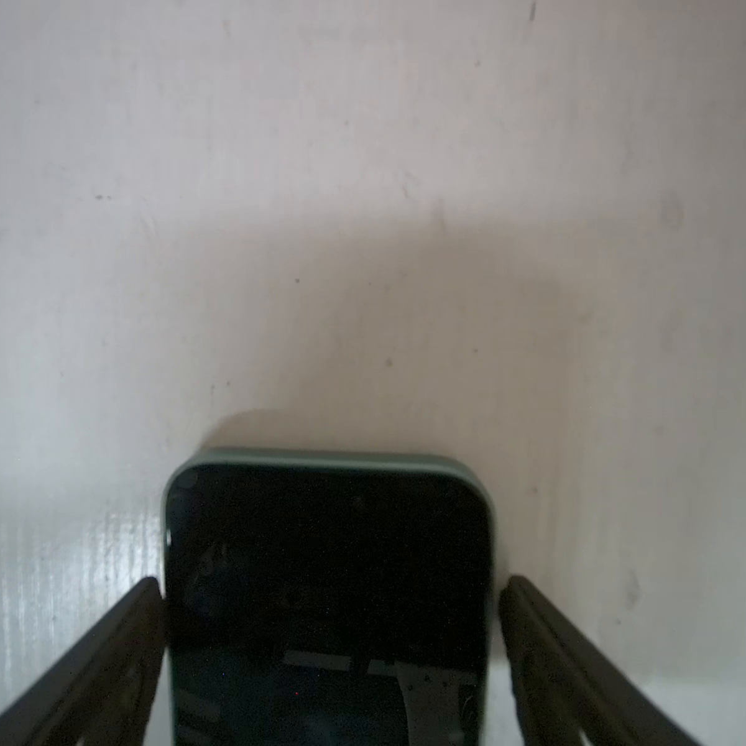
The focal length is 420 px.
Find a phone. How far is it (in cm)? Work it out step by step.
Position in the image: (329, 555)
Edges: (166, 597), (491, 597)
Apparent span = 491 − 166 = 325 px
Actual span ≈ 6.9 cm
Depth = focal length × actual span ÷ apparent span = 420 × 6.9 ÷ 325 = 8.9 cm
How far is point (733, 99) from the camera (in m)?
0.085
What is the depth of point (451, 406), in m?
0.094
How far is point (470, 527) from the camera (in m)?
0.086
